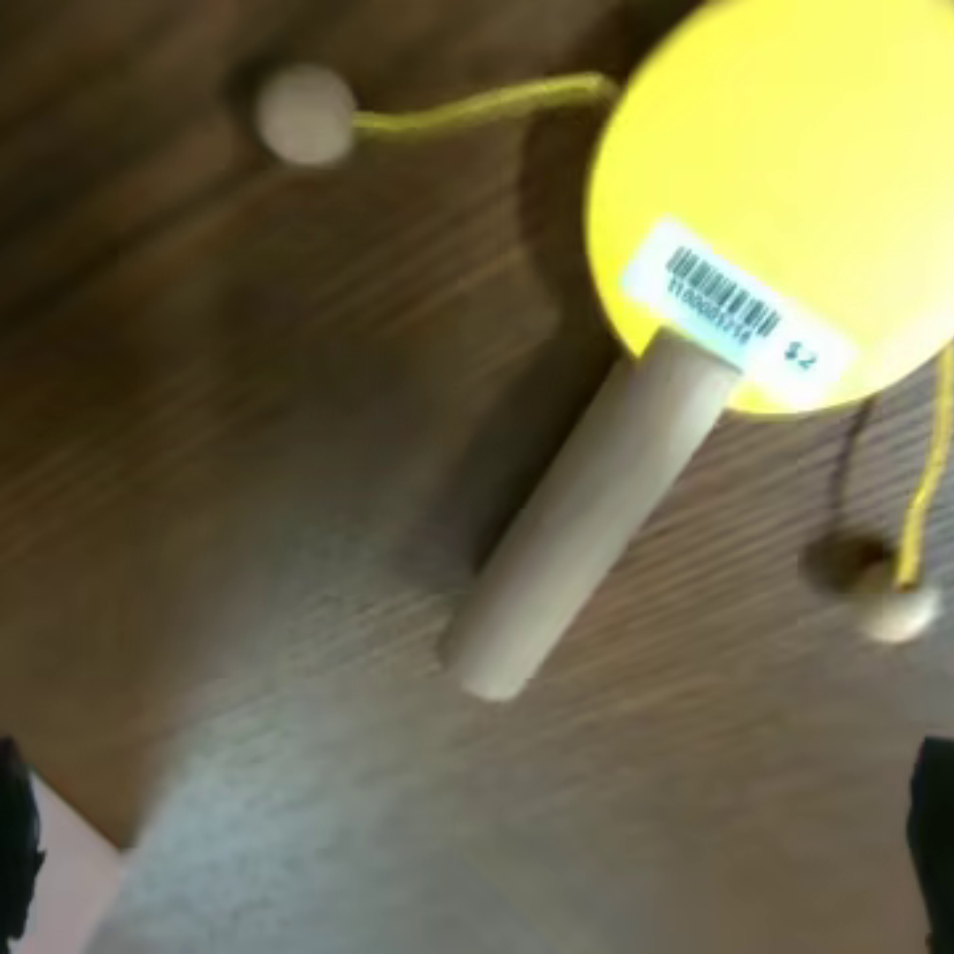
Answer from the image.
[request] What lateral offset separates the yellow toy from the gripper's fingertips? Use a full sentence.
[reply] The lateral offset of the yellow toy from the gripper fingertips is 0.042 m to the right.
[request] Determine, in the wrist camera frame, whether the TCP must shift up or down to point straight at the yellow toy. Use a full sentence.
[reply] Per the wrist feed, pointing the jaws at the yellow toy needs a move up.
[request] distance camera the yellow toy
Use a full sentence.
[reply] The range from the camera to the yellow toy is 0.100 m.
